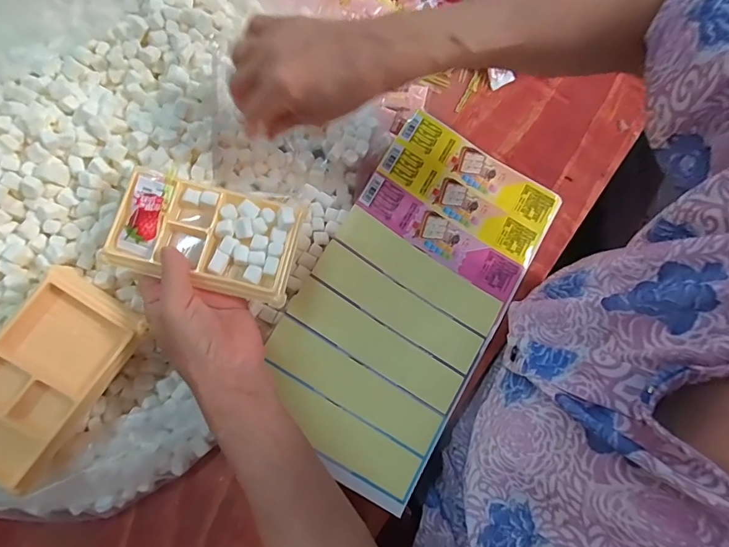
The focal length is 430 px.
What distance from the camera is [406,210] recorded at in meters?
0.42

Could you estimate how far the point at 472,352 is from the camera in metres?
0.41

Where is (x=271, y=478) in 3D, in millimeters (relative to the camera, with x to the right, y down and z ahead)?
(-57, 125, 262)

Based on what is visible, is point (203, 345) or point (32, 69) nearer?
point (203, 345)

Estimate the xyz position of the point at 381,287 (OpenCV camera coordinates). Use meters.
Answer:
(0.015, 0.013, 0.399)

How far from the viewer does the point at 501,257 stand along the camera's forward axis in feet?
1.41

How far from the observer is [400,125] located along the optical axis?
1.487 ft

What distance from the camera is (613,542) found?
217 mm

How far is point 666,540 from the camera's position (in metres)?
0.19

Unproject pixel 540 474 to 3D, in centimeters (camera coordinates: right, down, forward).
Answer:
(10.4, 11.9, 26.6)

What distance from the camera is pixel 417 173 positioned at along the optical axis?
424 mm

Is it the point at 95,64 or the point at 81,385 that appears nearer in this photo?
the point at 81,385

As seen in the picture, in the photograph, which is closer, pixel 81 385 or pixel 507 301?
pixel 81 385

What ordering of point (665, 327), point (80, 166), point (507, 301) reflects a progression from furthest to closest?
1. point (507, 301)
2. point (80, 166)
3. point (665, 327)

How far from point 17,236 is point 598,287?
436mm

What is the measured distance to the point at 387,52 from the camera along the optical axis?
28.3 centimetres

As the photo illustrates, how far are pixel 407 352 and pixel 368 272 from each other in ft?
0.26

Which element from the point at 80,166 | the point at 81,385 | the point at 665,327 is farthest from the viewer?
the point at 80,166

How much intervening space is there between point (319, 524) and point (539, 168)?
0.39 m

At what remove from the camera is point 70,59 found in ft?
1.19

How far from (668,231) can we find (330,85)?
243 mm

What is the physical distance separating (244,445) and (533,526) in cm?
17.9

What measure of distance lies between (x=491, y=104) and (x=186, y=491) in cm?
47.8
